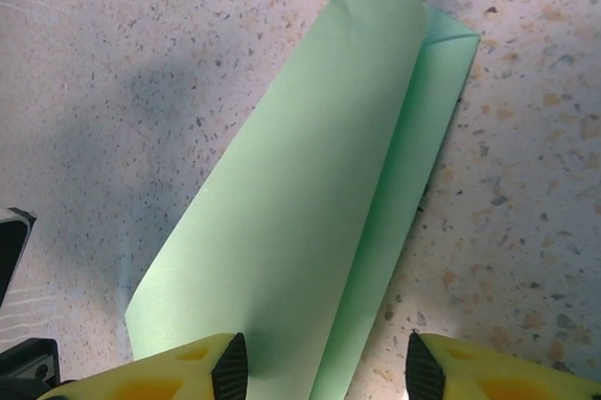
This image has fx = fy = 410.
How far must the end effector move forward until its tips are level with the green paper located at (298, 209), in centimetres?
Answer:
1.6 cm
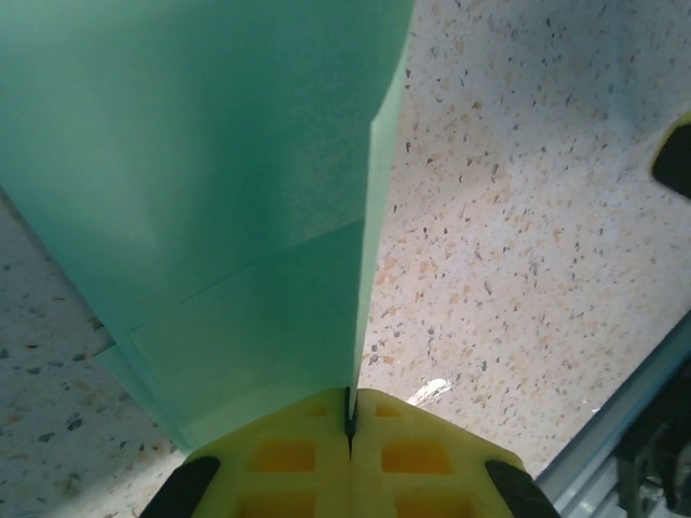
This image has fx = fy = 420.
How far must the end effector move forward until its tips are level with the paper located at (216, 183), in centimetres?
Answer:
1.7 cm
